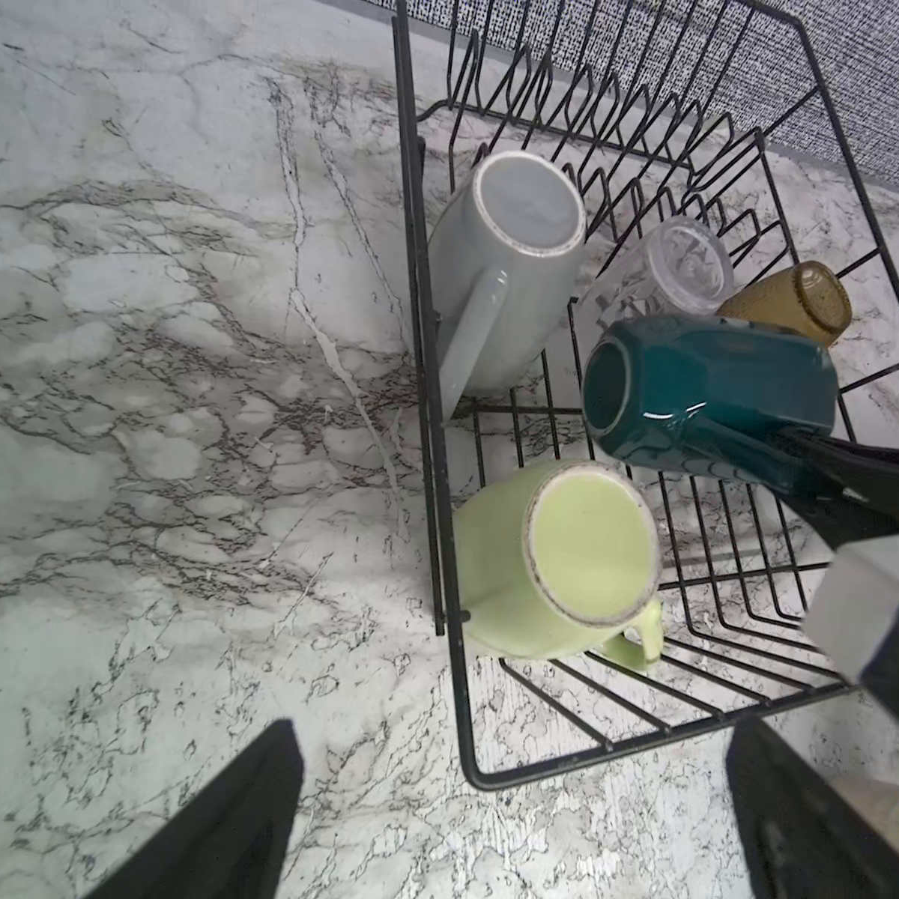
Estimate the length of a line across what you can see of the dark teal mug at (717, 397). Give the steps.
Real size ≈ 10.5 cm
Edge pixels: (584, 375), (834, 418)
Size in pixels = √((834 - 584)² + (418 - 375)²) = 254 px
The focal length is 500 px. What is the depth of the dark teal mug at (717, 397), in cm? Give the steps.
Distance from the camera = focal length × real size / size in pixels = 500 × 10.5 / 254 = 20.7 cm
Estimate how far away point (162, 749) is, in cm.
21.7
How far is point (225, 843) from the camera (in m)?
0.070
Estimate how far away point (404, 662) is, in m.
0.263
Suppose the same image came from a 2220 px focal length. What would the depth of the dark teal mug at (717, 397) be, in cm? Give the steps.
Distance from the camera = focal length × real size / size in pixels = 2220 × 10.5 / 254 = 91.8 cm
